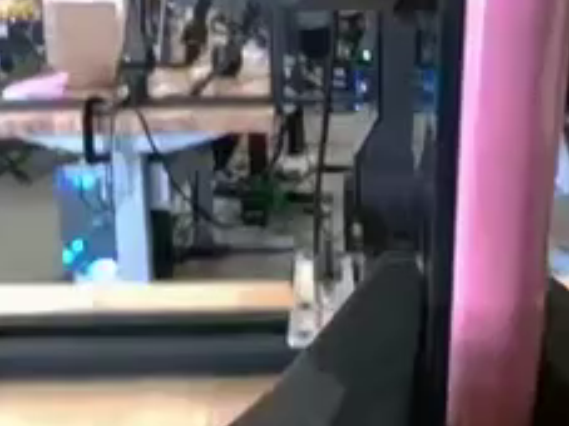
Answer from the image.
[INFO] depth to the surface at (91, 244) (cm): 258
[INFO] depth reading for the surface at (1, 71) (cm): 394
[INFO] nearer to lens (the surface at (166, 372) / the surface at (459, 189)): surface at (459, 189)
